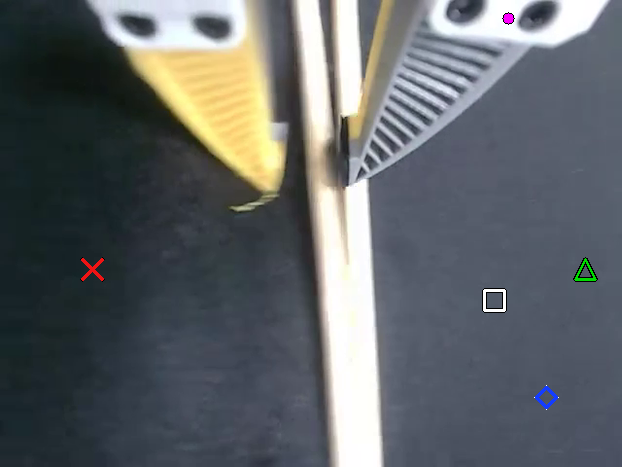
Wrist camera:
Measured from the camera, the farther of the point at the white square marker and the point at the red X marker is the point at the white square marker.
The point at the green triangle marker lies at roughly seventeen centimetres from the camera.
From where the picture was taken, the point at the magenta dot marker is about seven centimetres away.
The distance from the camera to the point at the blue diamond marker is fifteen centimetres.
